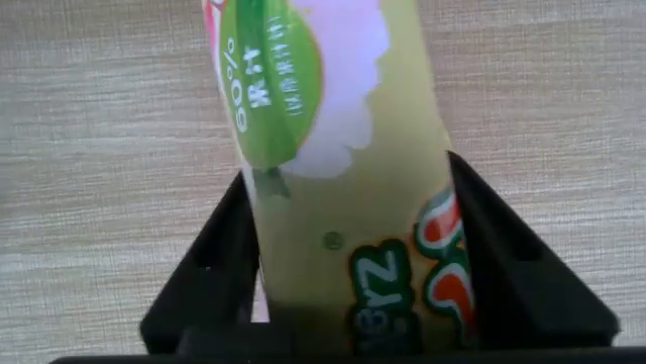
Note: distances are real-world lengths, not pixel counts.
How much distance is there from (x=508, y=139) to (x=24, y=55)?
30.6 cm

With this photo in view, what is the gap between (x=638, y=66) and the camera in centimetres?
20.7

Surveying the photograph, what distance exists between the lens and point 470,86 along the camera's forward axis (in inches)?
8.09

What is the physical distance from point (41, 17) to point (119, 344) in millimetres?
213

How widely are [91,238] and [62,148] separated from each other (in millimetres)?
60

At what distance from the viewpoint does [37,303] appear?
0.216 metres

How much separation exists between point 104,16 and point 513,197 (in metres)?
0.282

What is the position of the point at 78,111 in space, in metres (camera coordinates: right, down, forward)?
(-0.151, -0.042, 0.202)

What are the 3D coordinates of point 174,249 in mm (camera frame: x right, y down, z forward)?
(-96, 46, 213)

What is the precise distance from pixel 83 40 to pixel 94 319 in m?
0.180

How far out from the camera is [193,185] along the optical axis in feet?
0.685

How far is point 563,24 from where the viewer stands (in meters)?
0.203

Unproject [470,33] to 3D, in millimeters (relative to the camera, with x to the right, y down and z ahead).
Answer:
(93, -90, 201)

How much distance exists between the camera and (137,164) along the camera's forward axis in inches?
8.13

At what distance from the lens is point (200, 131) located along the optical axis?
206 mm

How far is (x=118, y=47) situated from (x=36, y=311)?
18.3 centimetres

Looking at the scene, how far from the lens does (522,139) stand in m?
0.211

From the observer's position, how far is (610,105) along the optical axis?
8.27 inches
